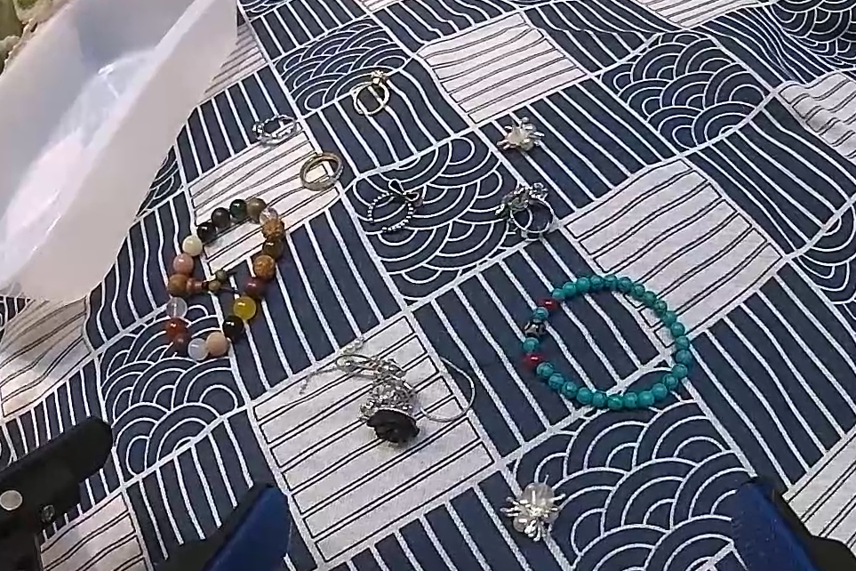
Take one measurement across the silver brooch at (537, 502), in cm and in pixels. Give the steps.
True size ≈ 1.9 cm
Edges: (520, 532), (549, 484)
Size in pixels = √((549 - 520)² + (532 - 484)²) = 56 px
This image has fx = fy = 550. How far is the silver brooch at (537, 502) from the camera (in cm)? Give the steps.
Distance = focal length · true size / size in pixels = 550 · 1.9 / 56 = 18.7 cm
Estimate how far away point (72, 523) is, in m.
0.18
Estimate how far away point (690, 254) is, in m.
0.23
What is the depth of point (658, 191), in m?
0.24
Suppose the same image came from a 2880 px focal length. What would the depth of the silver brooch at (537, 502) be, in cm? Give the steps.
Distance = focal length · true size / size in pixels = 2880 · 1.9 / 56 = 97.7 cm
